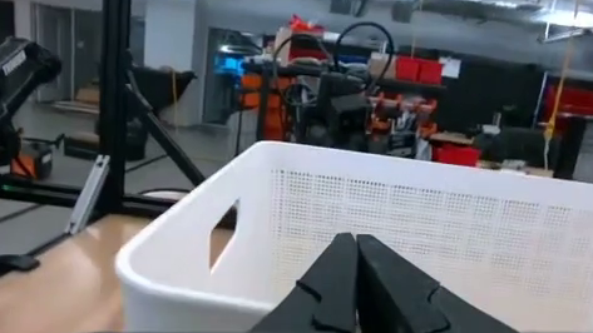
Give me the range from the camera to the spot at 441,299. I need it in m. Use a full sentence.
Measured from the camera, the spot at 441,299 is 0.065 m away.
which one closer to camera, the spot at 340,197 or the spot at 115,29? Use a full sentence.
Weighing the spot at 340,197 against the spot at 115,29 for camera distance, the nearer is the spot at 340,197.
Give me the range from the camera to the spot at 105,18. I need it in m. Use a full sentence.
The spot at 105,18 lies at roughly 0.720 m from the camera.
